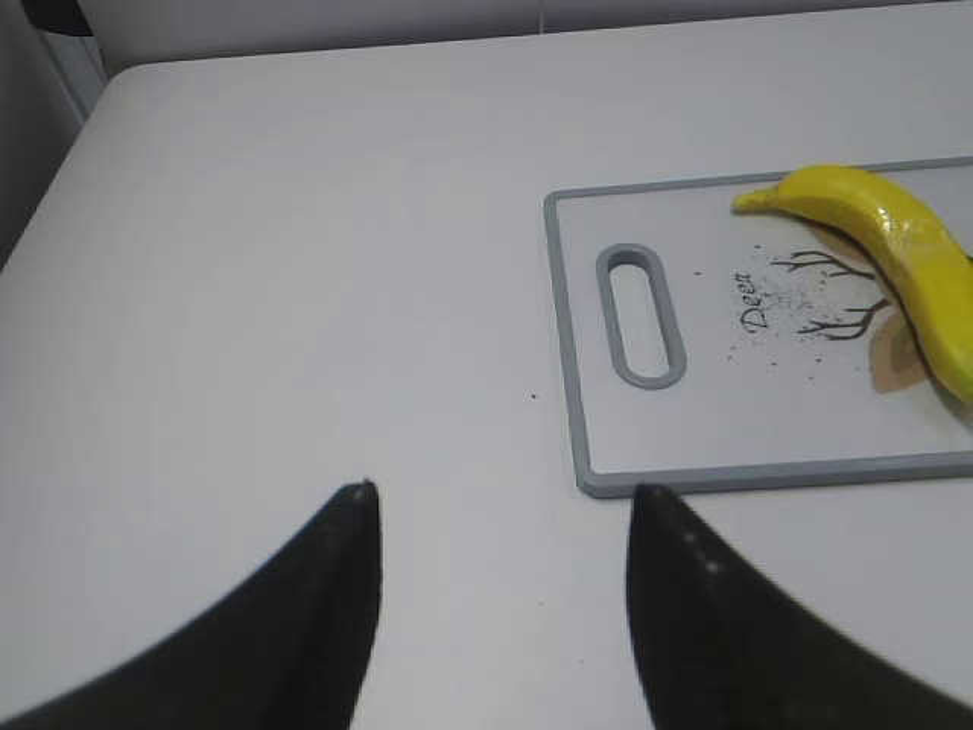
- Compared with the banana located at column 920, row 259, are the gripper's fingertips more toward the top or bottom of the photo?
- bottom
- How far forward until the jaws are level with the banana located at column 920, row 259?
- 30cm
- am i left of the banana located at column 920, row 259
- yes
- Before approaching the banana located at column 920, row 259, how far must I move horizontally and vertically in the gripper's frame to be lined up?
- right 23cm; down 3cm
